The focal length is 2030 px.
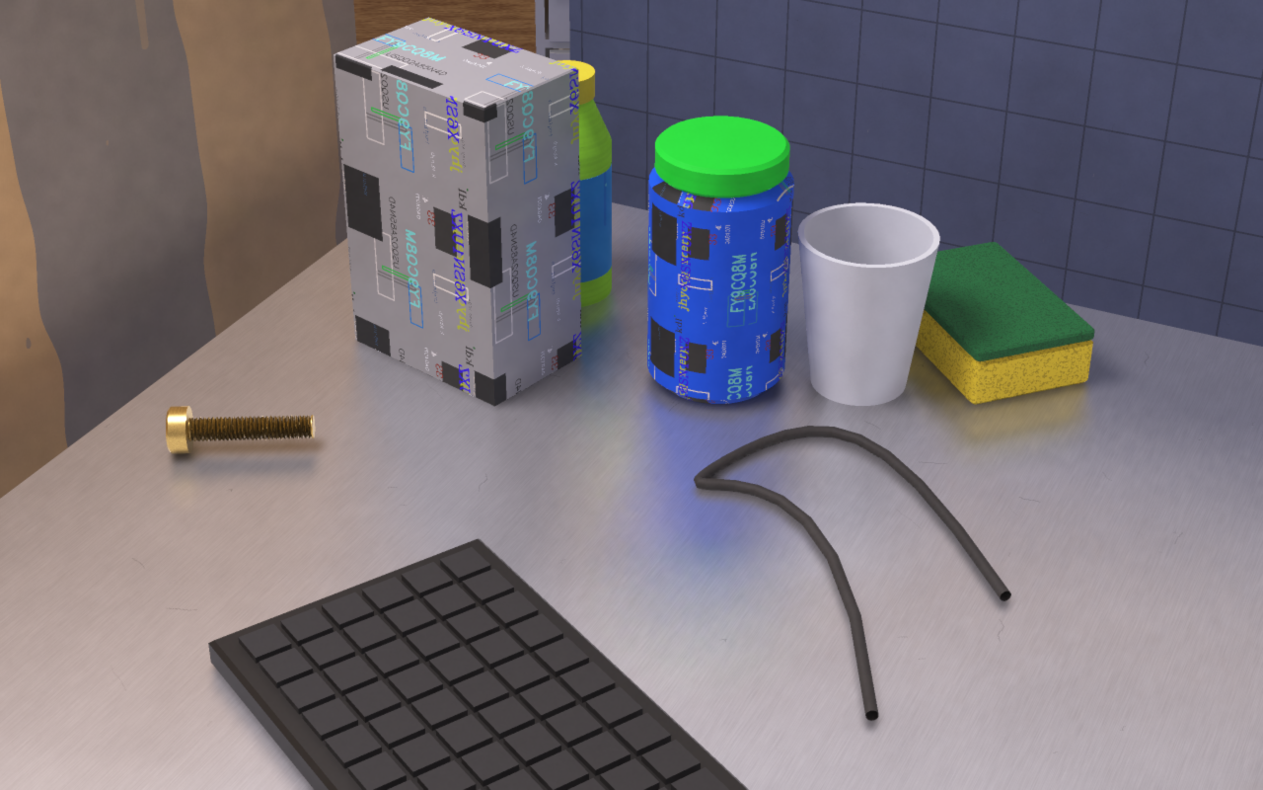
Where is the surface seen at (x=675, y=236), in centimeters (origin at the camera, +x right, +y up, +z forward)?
(2.1, 7.6, 97.2)

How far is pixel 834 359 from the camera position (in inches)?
39.58

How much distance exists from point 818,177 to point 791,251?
217 millimetres

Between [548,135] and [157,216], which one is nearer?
[548,135]

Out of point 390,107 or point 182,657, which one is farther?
point 390,107

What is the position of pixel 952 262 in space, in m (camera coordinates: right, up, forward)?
(0.171, 0.071, 1.082)

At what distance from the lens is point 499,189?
959 millimetres

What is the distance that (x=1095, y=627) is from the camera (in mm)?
866

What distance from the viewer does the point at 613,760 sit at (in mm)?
769

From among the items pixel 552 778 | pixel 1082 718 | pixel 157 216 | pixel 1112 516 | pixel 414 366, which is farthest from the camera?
pixel 157 216

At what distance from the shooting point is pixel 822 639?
859mm

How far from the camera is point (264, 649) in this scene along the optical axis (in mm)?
825

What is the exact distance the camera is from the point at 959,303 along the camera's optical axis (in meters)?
1.043

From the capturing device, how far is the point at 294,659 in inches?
32.26

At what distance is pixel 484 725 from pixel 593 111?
389mm

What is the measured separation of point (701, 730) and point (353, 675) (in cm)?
14.0

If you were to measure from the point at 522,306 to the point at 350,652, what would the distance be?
24.1 centimetres
